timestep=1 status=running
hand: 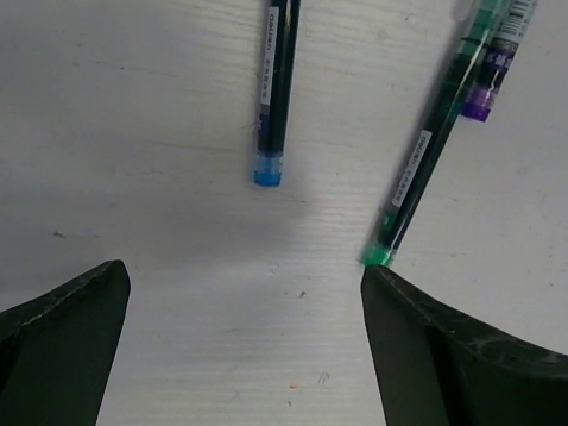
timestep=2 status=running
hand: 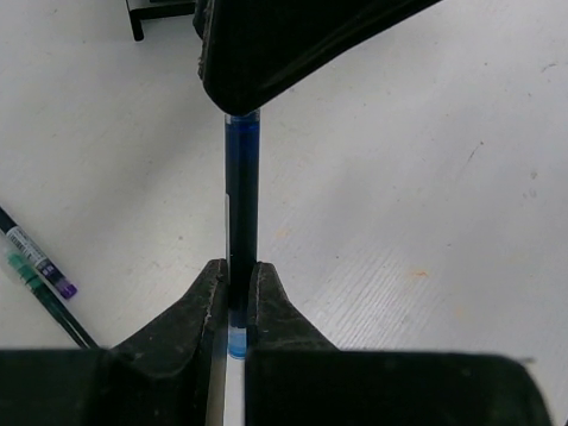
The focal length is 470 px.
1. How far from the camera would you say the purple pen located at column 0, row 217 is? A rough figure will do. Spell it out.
Twenty-nine centimetres
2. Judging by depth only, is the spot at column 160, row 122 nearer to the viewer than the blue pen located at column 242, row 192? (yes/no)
No
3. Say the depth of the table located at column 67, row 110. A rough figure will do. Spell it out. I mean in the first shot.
Fourteen centimetres
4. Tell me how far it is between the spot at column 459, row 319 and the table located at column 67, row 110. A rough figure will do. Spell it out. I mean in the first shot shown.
Thirteen centimetres
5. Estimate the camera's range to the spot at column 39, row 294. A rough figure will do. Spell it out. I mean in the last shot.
Twenty-nine centimetres
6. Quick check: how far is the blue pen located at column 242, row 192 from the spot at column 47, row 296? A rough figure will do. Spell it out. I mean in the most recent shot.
Twenty-one centimetres
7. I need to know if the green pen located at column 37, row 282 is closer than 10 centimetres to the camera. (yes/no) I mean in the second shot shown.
No
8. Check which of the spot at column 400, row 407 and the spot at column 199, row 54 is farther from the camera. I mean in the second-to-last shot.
The spot at column 199, row 54
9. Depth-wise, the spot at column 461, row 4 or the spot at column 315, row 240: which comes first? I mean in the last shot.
The spot at column 315, row 240
